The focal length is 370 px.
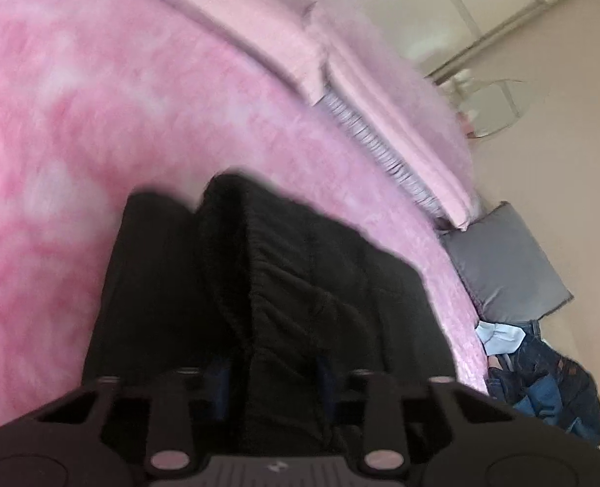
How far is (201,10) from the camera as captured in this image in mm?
513

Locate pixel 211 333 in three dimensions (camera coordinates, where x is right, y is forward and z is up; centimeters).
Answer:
(-4.2, 16.9, -4.3)

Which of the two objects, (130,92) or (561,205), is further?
(561,205)

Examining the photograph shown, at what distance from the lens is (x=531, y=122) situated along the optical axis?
1.697m

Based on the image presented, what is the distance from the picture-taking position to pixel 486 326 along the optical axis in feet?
3.025

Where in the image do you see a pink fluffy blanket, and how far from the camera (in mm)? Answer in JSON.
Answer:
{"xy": [15, 151], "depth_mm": 168}

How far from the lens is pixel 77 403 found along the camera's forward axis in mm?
73

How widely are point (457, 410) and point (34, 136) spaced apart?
261mm

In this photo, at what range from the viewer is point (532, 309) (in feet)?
3.117

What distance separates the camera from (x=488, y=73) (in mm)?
1956

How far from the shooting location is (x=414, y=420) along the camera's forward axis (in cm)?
8.7

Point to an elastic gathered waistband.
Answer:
(266, 267)

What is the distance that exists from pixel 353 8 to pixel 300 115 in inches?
15.61

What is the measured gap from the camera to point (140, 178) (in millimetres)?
250

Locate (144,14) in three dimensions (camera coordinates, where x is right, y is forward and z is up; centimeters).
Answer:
(-21.5, 41.6, 33.4)

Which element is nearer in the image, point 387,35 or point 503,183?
point 503,183

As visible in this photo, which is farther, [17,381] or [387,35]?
[387,35]

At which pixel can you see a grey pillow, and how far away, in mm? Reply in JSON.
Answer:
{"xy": [509, 263], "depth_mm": 1021}

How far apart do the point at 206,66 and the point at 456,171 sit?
0.750m

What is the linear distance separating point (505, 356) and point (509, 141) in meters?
1.400
